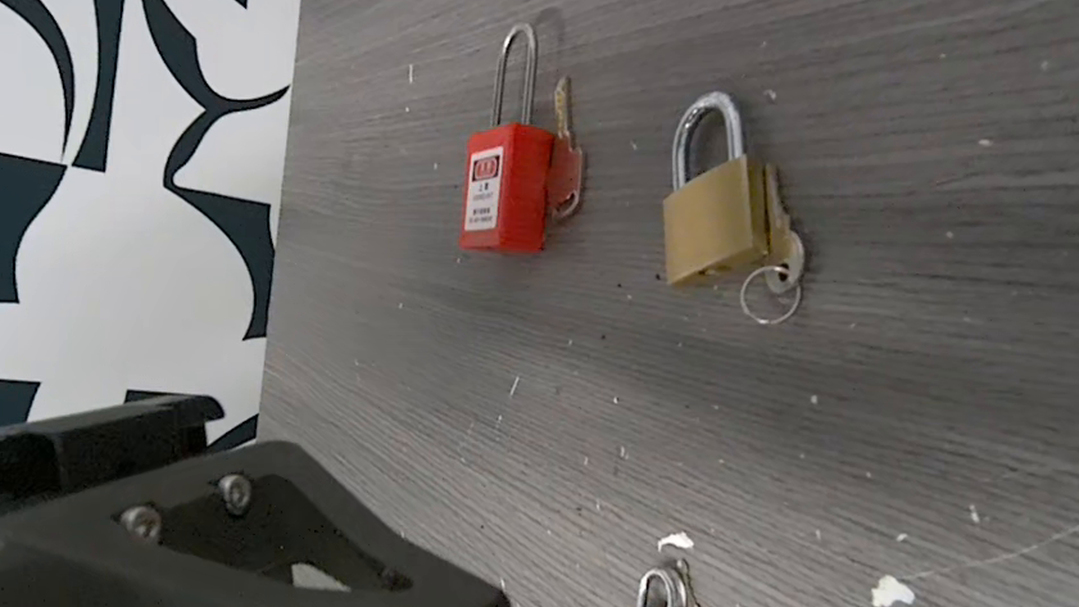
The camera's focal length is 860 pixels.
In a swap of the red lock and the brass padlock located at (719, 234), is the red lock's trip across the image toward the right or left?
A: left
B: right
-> B
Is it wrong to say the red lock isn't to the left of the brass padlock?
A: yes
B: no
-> A
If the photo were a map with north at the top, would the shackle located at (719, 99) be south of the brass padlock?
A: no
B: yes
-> A
